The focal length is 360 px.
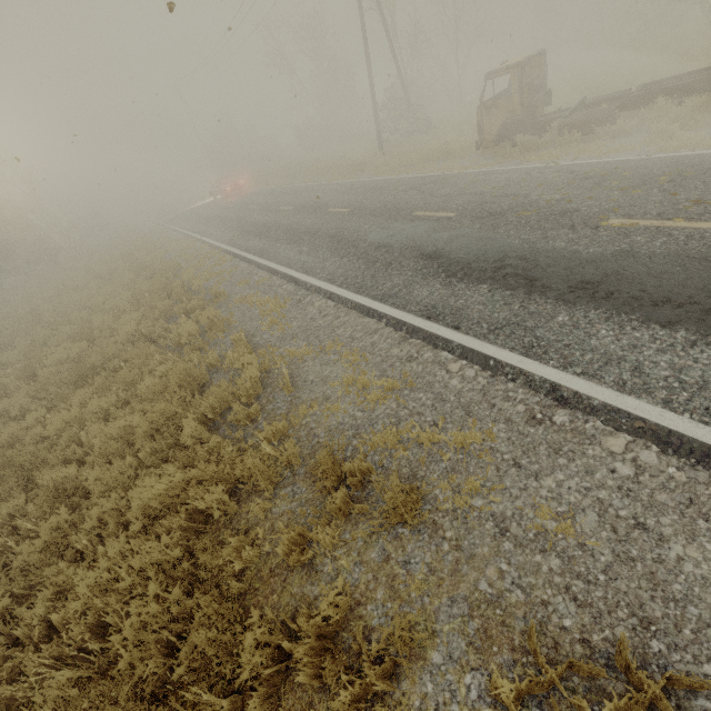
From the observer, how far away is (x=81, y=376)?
9055mm

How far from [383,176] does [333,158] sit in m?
11.7

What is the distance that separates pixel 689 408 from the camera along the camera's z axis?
10.6 feet

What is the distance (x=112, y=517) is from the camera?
461cm

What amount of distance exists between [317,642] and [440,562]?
1.16 m

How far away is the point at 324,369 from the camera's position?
19.4ft

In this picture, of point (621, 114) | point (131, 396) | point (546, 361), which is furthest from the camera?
point (621, 114)

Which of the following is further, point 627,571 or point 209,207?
point 209,207

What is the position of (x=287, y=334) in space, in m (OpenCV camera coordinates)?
(-1.40, -0.42, 7.30)

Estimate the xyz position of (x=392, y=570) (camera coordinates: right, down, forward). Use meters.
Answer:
(0.33, 1.89, 3.13)

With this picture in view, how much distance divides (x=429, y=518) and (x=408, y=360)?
2461 mm

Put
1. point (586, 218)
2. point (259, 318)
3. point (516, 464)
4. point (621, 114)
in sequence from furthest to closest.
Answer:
point (621, 114) → point (259, 318) → point (586, 218) → point (516, 464)

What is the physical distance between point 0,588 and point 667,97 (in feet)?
54.6

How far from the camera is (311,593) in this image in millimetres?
3230

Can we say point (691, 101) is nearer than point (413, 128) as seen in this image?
Yes

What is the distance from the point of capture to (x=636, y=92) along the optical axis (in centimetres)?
1045

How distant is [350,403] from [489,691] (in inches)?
126

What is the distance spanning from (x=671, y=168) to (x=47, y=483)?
12.4 meters

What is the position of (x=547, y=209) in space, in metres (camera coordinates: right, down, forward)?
(3.94, -3.00, 7.30)

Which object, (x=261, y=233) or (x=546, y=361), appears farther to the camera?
(x=261, y=233)

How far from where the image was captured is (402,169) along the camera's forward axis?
16.2 m

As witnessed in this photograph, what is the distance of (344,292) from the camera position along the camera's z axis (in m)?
7.62

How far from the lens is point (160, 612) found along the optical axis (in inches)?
130
